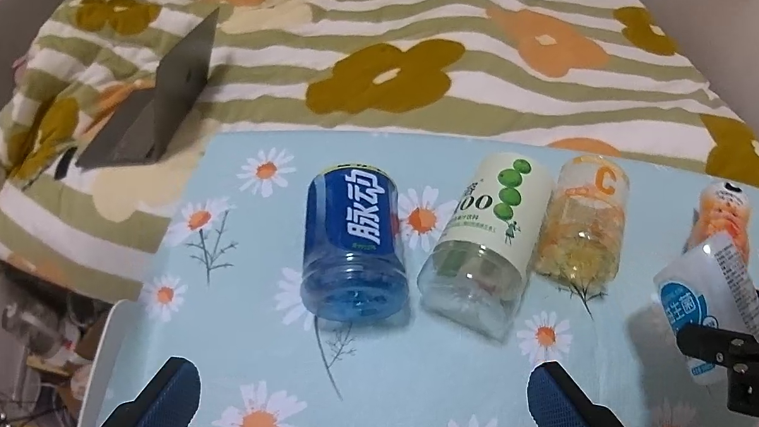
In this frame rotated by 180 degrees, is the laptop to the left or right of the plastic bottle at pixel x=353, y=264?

right

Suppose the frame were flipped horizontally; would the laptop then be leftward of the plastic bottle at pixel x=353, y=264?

no

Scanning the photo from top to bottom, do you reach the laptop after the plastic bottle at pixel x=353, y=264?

no

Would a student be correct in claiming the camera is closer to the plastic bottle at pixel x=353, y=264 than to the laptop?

yes

